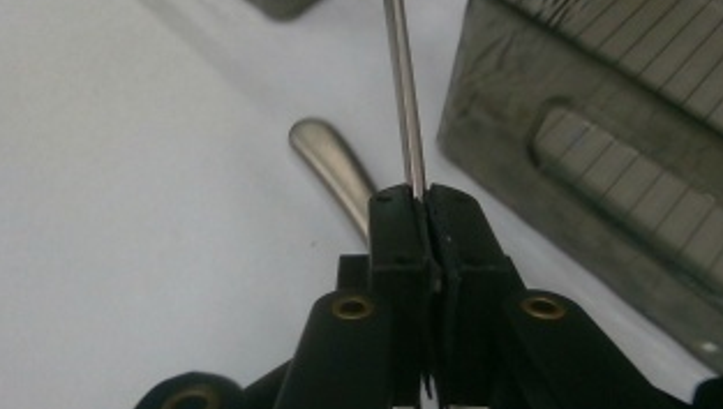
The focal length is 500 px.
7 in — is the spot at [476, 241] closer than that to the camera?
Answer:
Yep.
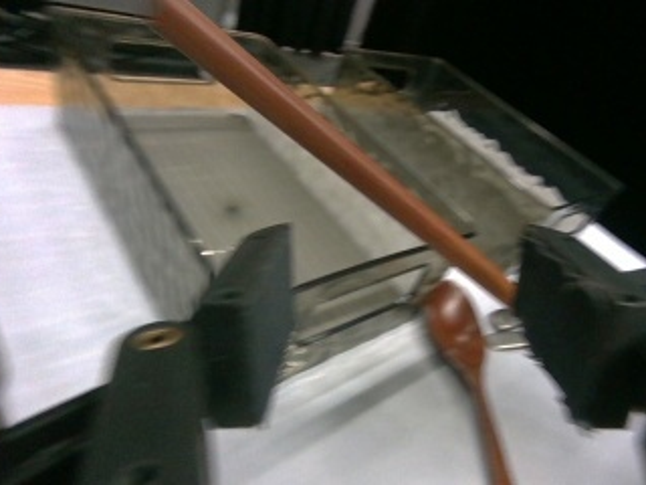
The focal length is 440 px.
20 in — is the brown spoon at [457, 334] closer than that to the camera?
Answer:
Yep.
